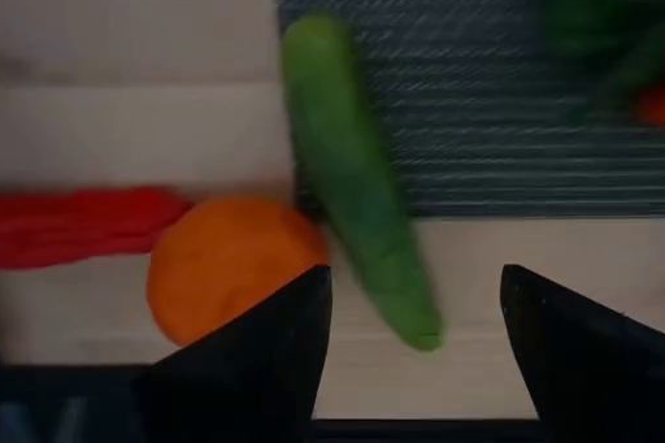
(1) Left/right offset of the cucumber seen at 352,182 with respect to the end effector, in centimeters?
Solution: I'd say 2.3 cm left.
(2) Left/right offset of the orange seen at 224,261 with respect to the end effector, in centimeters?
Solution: I'd say 7.3 cm left.
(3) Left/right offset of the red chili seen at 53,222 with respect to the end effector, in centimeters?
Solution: I'd say 16.0 cm left.
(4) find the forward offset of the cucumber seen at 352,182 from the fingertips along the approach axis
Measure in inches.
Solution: 2.9 in along the approach axis.
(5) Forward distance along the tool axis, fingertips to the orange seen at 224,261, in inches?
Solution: 2.1 in forward.
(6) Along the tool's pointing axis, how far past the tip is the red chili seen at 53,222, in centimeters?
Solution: Looks like 7.9 cm.
